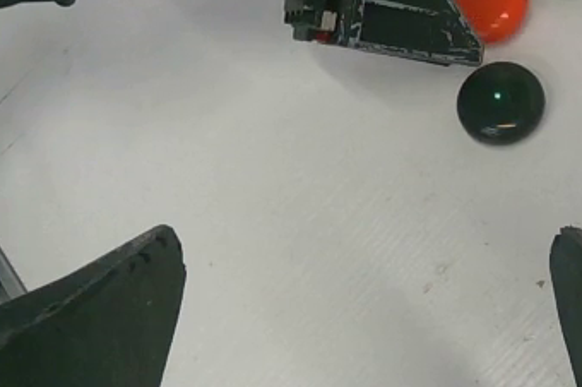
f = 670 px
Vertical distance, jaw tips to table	9 inches.
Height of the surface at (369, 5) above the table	4 inches.
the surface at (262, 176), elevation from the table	0 inches.
